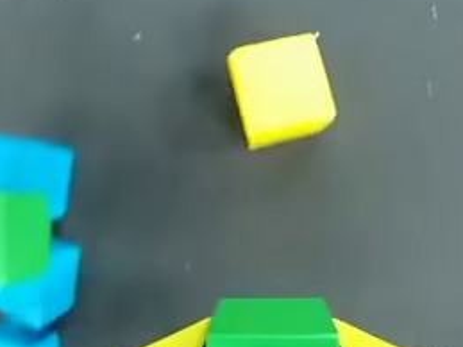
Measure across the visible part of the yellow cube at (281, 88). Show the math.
Physical span ~ 3.1 cm
Edges: (236, 100), (326, 78)
Span in pixels = sqrt((326 - 236)**2 + (100 - 78)**2) = 93 px
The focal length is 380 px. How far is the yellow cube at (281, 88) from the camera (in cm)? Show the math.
Distance = focal length * physical span / span in pixels = 380 * 3.1 / 93 = 12.7 cm
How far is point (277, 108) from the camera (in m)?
0.12
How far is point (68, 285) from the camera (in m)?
0.14
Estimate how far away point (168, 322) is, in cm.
14.8
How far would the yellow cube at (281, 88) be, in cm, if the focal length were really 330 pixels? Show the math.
Distance = focal length * physical span / span in pixels = 330 * 3.1 / 93 = 11.0 cm
